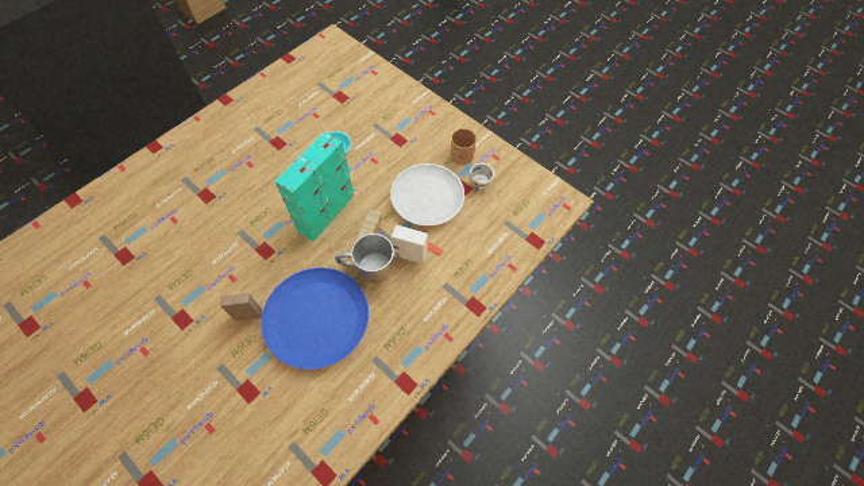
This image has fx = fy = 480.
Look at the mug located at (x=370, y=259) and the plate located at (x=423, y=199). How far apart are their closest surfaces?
~8.2 centimetres.

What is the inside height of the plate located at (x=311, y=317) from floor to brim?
~1.8 centimetres.

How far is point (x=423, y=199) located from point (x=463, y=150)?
~13.7 centimetres.

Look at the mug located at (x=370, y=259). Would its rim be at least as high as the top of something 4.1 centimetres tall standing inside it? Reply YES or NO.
YES.

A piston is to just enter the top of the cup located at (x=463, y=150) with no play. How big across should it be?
~5.2 centimetres.

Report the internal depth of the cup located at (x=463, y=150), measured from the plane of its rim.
~5.4 centimetres.

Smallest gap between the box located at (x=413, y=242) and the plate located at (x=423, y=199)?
~4.8 centimetres.

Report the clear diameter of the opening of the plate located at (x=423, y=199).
~15.0 centimetres.

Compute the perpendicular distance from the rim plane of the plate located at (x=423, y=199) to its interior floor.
~1.5 centimetres.

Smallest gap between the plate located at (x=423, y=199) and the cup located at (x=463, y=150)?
~3.4 centimetres.

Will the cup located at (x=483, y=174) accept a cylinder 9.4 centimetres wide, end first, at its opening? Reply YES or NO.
NO.

